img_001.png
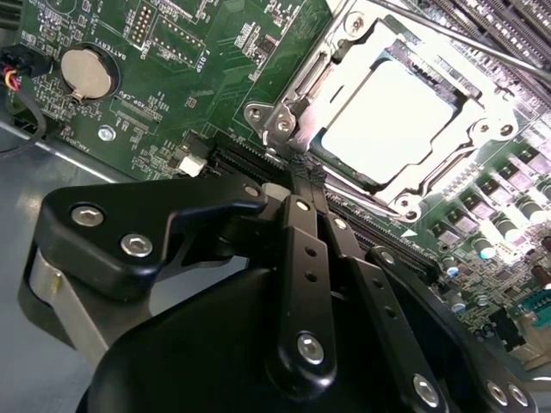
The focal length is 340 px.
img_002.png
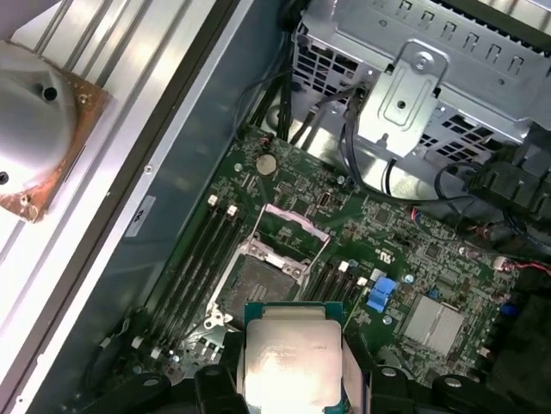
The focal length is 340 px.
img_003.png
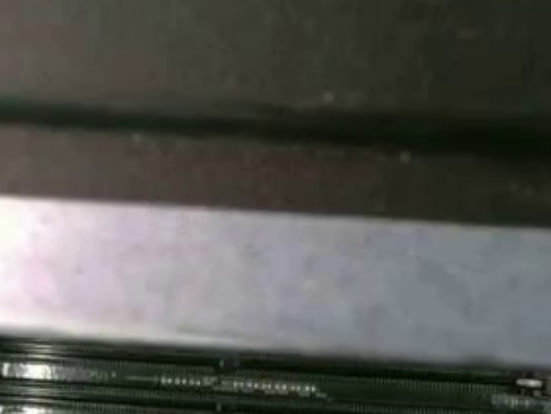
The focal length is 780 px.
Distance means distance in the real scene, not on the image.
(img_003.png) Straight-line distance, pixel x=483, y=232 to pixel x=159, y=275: 1.5 cm.
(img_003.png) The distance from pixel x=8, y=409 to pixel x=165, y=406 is 3.7 cm.
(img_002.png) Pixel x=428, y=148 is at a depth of 34.3 cm.
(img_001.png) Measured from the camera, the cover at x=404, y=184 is 15.8 cm away.
